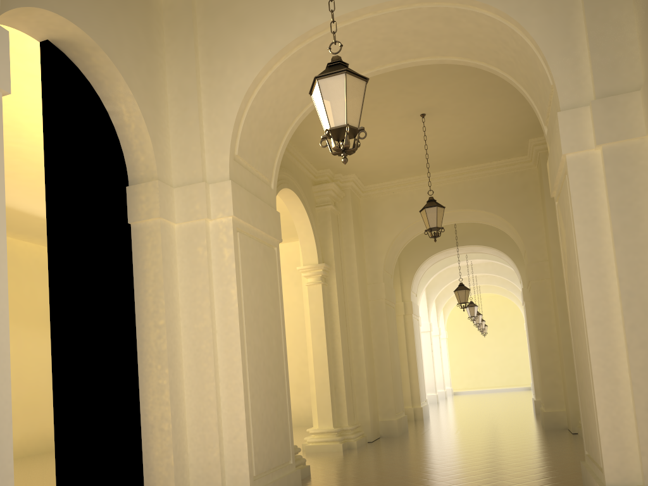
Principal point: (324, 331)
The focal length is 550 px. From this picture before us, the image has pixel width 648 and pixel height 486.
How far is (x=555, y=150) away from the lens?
5822 mm

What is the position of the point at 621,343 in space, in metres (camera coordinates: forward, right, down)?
(5.11, 2.75, 0.11)

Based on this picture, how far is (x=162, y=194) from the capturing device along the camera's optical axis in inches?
249

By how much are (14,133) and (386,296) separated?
906 cm

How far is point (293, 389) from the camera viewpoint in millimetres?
19956

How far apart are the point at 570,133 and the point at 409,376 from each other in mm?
13813

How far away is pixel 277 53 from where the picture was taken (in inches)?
252

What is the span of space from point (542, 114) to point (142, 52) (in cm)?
467

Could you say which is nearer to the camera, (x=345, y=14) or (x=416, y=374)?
(x=345, y=14)

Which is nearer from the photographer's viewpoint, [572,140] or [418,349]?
[572,140]

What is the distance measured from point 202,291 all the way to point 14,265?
13.5m

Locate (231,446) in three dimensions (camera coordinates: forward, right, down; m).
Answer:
(6.29, -1.04, 1.30)

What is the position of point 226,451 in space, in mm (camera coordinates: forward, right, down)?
(6305, -1112, 1366)

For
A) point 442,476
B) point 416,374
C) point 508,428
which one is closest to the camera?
point 442,476

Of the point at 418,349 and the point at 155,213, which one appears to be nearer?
the point at 155,213

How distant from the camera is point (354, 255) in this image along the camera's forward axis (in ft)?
45.3

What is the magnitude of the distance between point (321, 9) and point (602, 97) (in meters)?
3.18

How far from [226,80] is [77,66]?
5.37 feet

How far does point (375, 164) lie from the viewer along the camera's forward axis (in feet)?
43.4

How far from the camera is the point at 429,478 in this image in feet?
27.3

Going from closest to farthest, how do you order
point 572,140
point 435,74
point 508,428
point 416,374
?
point 572,140 < point 435,74 < point 508,428 < point 416,374

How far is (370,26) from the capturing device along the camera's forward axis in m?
6.43

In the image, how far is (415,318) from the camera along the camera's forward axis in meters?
19.5
